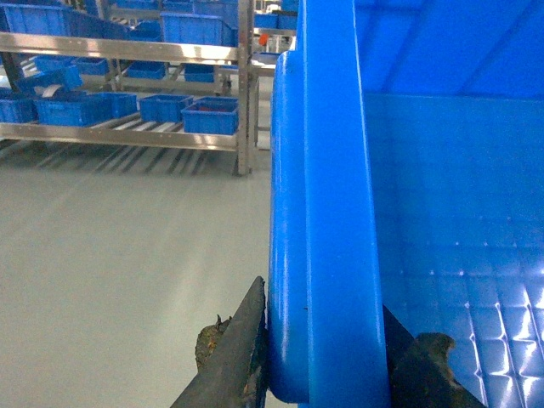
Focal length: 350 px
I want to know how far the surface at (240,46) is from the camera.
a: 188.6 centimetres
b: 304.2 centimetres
a
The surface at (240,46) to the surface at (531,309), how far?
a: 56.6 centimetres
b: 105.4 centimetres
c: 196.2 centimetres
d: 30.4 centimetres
c
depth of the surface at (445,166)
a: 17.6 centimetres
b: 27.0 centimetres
b
